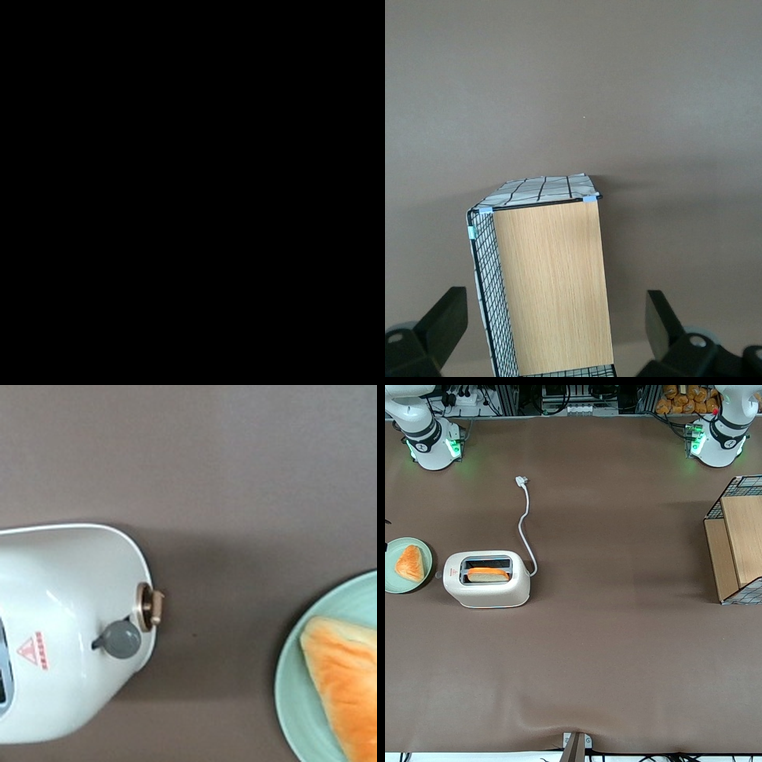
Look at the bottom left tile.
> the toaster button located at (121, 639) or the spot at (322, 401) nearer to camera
the toaster button located at (121, 639)
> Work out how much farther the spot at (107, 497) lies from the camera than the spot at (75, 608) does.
~14.1 centimetres
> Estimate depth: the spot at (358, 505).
~43.3 centimetres
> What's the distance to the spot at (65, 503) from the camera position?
~47.8 centimetres
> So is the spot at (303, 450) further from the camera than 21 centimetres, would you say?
yes
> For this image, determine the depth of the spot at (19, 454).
~48.0 centimetres
